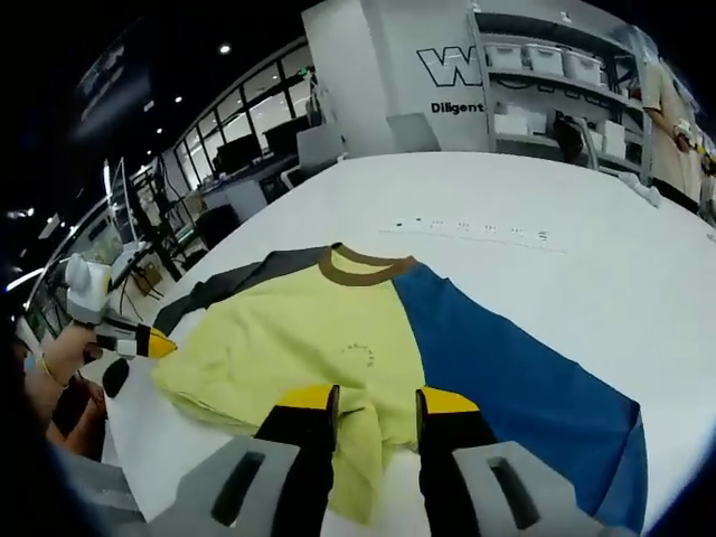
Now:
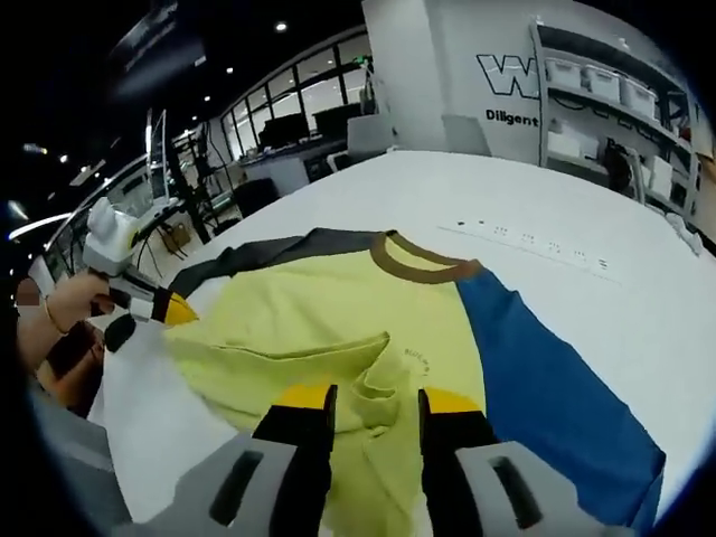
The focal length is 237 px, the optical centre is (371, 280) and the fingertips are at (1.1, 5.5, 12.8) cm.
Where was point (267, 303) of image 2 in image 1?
[240, 326]
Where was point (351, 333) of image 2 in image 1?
[312, 340]
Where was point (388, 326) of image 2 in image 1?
[340, 328]
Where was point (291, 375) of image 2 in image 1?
[270, 386]
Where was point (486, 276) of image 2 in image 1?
[419, 270]
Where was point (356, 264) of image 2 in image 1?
[308, 279]
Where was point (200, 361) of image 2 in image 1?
[192, 385]
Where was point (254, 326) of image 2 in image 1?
[231, 348]
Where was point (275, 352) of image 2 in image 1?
[253, 368]
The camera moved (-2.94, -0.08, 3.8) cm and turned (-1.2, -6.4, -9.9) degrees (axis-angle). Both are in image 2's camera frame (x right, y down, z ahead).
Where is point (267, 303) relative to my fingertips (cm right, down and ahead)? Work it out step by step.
In image 1: (240, 326)
Lens distortion: too large to triangulate
Estimated depth ≈ 24.3 cm
Right of the camera ≈ -11.5 cm
Down from the camera ≈ 2.6 cm
From the fingertips = (right, down, depth) - fingertips = (-11.5, 2.6, 24.3) - (1.1, 5.5, 12.8) = (-12.6, -2.9, 11.5) cm
Between the fingers? no
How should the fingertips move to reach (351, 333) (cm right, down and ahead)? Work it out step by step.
In image 1: (312, 340)
Lens distortion: too large to triangulate
Estimated depth ≈ 19.5 cm
Right of the camera = (x - centre x) · depth / focal length = (351 - 371) · 19.5 / 237 = -1.6 cm
Down from the camera = (y - centre y) · depth / focal length = (333 - 280) · 19.5 / 237 = 4.4 cm
From the fingertips = (right, down, depth) - fingertips = (-1.6, 4.4, 19.5) - (1.1, 5.5, 12.8) = (-2.7, -1.1, 6.7) cm
Between the fingers? no
